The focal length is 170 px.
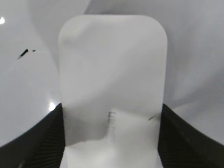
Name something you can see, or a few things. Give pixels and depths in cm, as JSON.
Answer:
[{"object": "eraser", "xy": [112, 87], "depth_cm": 9.9}]

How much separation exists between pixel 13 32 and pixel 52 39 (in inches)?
1.15

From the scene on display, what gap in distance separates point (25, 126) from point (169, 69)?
0.136 meters

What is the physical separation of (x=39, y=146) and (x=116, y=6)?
0.312 feet

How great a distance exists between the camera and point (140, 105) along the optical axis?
10.1 cm

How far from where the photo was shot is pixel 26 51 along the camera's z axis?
0.444 feet

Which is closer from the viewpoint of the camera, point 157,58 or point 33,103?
point 157,58

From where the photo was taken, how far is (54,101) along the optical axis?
0.148m

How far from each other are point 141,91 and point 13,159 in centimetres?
6.7

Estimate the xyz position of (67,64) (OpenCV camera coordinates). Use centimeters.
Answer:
(-2.5, -0.8, 9.7)

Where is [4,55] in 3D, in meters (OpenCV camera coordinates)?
(-0.086, -0.017, 0.137)

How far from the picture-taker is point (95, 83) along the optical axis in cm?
9.9

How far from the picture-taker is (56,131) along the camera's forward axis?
9.1cm

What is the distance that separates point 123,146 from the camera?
110mm

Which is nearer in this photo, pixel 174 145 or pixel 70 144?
pixel 174 145

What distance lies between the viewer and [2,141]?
0.550 feet

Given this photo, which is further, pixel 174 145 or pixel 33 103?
pixel 33 103

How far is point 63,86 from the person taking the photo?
10.1 centimetres
